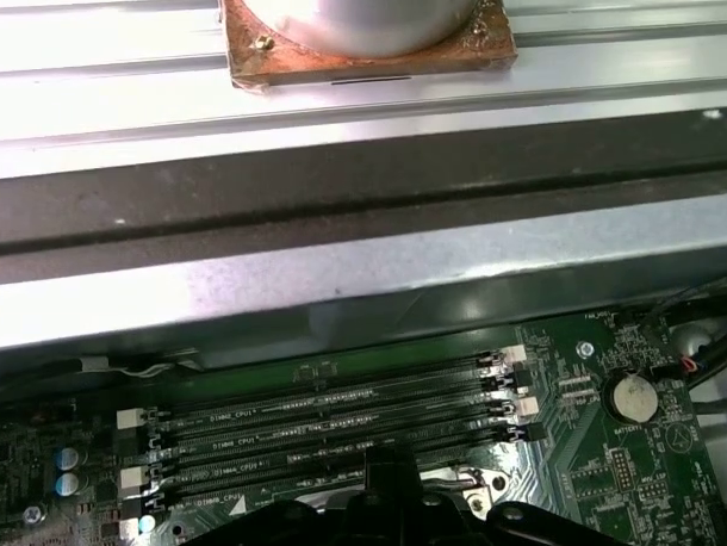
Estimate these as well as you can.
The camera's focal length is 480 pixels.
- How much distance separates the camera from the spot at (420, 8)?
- About 23.6cm.
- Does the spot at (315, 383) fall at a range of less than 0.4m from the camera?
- yes
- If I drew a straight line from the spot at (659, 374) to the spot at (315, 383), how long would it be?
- Estimated: 15.2cm.
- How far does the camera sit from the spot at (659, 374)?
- Maybe 20.8cm.
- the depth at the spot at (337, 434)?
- I'd estimate 18.8cm.
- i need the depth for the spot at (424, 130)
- Roughly 25.5cm.
